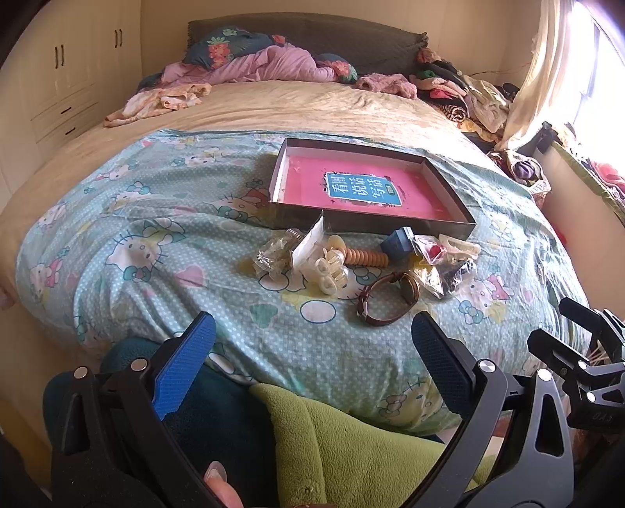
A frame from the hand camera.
Does the camera see pixel (237, 65) at a greater distance than pixel (350, 62)? Answer in JSON.
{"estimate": false}

Please tell me the depth of pixel (441, 382) as seen from the camera. Use millimeters. Answer in JSON.
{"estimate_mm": 75}

Tell which is farther away: pixel (319, 249) or pixel (151, 365). Answer in JSON.
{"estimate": "pixel (319, 249)"}

What is the depth value of pixel (292, 358) in millimeters? Answer in JSON.
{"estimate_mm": 209}

What's the camera depth reading for pixel (253, 199) in millimeters? Answer in JSON.
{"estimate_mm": 348}

